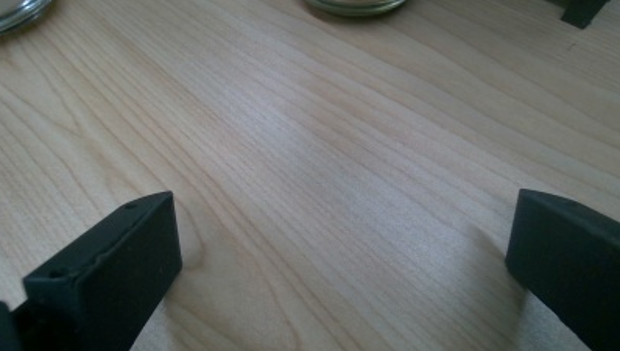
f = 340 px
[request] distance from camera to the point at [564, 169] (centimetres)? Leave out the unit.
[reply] 11.0
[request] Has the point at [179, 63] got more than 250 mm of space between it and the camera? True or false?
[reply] False.
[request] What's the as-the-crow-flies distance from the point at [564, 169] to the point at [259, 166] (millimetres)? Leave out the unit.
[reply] 99
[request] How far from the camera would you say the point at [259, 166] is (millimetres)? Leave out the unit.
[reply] 105
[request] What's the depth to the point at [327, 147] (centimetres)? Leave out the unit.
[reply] 11.0
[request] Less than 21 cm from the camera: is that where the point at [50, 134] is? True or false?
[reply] True.
